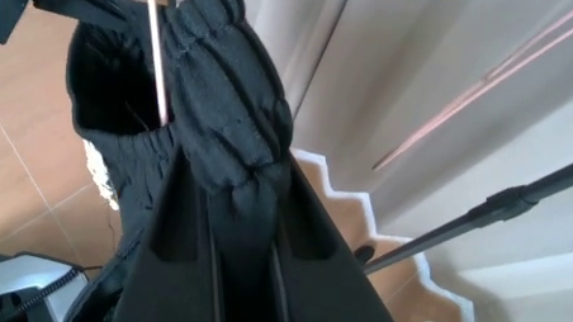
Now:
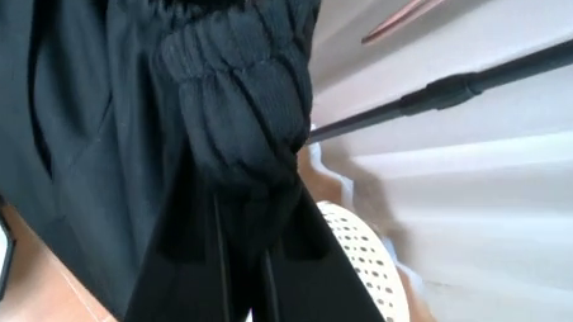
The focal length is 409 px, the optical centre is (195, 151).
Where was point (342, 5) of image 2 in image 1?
[414, 129]
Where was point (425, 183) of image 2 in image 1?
[550, 302]
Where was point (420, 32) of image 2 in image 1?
[491, 148]
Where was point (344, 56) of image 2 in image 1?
[425, 174]
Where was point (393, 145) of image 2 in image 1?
[500, 260]
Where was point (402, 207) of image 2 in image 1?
out of view
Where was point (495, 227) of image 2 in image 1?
out of view
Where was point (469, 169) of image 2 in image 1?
out of view
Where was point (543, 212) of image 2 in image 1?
out of view
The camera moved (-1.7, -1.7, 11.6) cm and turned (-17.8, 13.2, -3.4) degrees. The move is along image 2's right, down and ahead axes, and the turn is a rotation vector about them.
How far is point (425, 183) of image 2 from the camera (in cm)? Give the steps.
Match in image 1: (550, 302)
Lens distortion: too large to triangulate
Depth by eye ≈ 97.7 cm
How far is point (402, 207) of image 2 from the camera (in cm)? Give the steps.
Match in image 1: out of view, so can't triangulate
Depth by eye ≈ 110.6 cm
